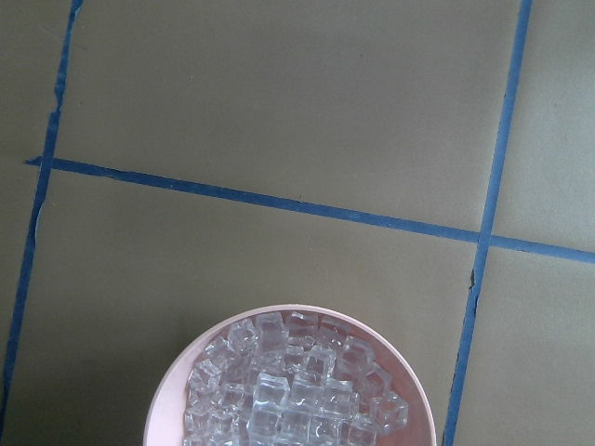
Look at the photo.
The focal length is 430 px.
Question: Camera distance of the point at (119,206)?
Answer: ~0.391 meters

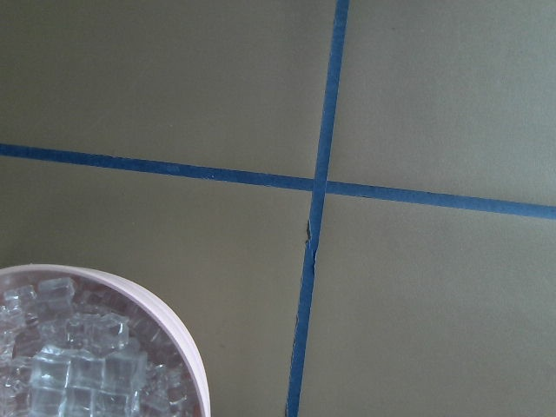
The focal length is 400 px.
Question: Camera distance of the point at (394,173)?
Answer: ~0.324 meters

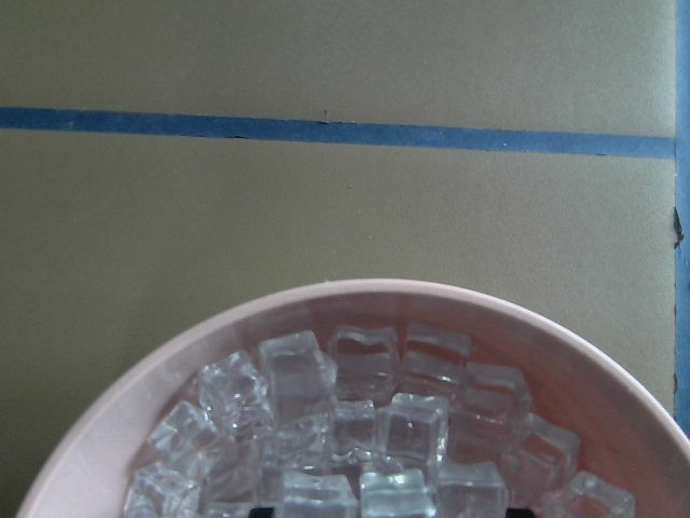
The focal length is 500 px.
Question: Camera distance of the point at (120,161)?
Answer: ~0.231 meters

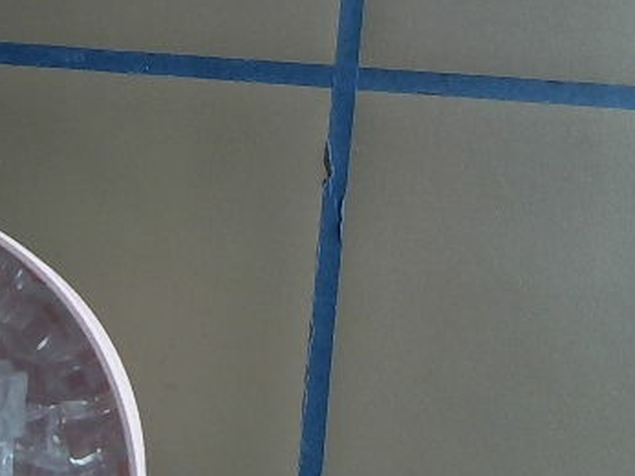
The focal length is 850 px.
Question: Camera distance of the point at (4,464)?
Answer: ~0.309 meters

